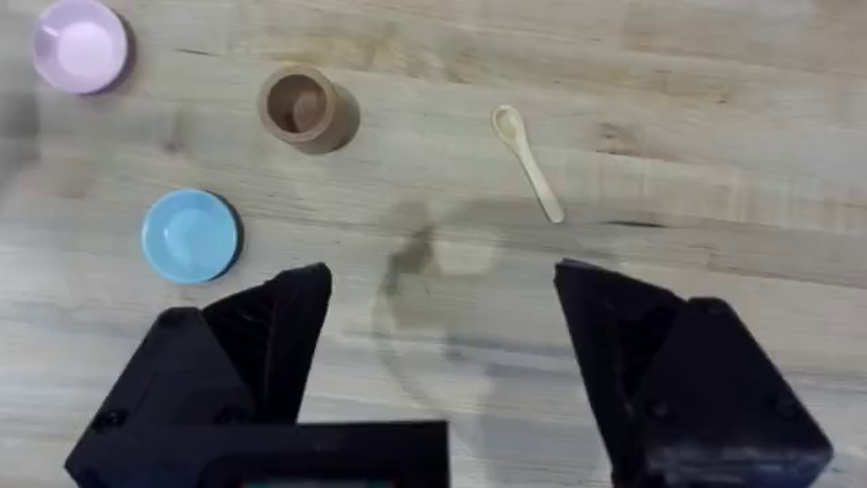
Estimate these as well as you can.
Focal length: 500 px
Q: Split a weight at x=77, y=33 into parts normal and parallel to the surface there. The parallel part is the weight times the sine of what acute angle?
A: 2°.
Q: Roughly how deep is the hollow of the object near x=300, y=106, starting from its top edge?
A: 5cm.
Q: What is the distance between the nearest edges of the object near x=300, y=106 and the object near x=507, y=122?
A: 11cm.
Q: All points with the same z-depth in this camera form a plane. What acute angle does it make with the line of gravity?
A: 89°.
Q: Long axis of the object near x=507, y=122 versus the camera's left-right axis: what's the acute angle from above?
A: 64°.
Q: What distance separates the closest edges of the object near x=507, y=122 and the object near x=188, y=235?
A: 23cm.
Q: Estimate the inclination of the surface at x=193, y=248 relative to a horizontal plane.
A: 2°.
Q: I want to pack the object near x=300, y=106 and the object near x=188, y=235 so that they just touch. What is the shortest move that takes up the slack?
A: 8cm.
